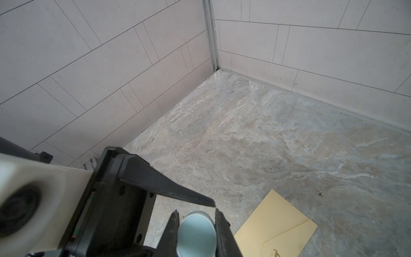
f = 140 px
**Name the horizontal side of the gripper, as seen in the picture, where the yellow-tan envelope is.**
right

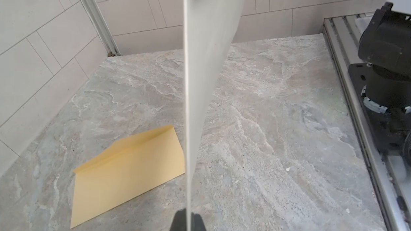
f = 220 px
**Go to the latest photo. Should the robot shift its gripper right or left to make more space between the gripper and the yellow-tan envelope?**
right

